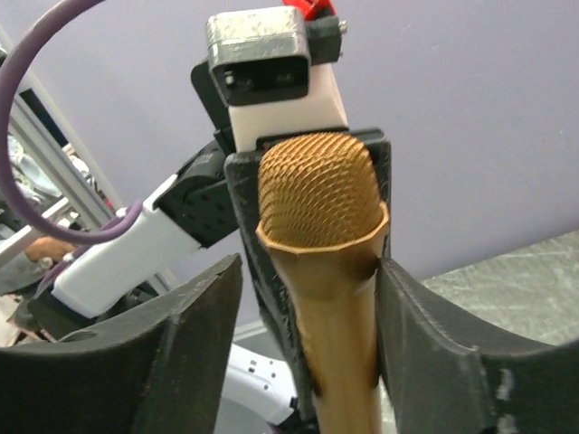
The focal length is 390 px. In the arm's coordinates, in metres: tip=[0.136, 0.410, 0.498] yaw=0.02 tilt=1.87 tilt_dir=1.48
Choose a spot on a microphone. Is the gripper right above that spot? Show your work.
Microphone: at (325, 219)
Going straight down, the gripper lands at: (307, 264)
Offset right in the picture ≈ 0.014 m
Offset up in the picture ≈ -0.007 m, after correcting for the viewing angle (in raw pixels, the point is above the landing spot)
Picture right, in the arm's axes = (cos(yaw), sin(yaw)) = (cos(0.02), sin(0.02)) = (1.000, 0.020)
Picture up, in the arm's axes = (-sin(yaw), cos(yaw)) = (-0.020, 1.000)
Move = offset right × picture right + offset up × picture up = 0.014 × (1.000, 0.020) + (-0.007) × (-0.020, 1.000) = (0.014, -0.007) m
Goal = tip + move = (0.136, 0.410) + (0.014, -0.007) = (0.150, 0.403) m
Length of the move = √(0.014² + (-0.007)²) = 0.016 m
Lined up (within 0.02 m)? 0.016 < 0.02, so yes
